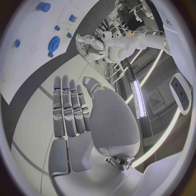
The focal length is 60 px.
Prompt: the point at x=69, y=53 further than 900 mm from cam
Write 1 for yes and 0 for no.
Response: 0

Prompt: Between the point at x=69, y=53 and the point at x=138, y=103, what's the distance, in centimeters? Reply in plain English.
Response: The Euclidean distance from the point at x=69, y=53 to the point at x=138, y=103 measures 80.7 cm.

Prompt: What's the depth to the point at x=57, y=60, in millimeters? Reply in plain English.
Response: The point at x=57, y=60 lies at roughly 273 mm from the camera.

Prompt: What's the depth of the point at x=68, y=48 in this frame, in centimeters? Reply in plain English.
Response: The camera sees the point at x=68, y=48 at a depth of 30.0 cm.

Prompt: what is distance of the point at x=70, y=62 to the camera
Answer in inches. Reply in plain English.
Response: The estimated depth of the point at x=70, y=62 from the camera is 40.2 in.

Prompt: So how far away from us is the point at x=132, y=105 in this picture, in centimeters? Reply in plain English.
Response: Looking through the camera, the point at x=132, y=105 is about 232.5 cm away.

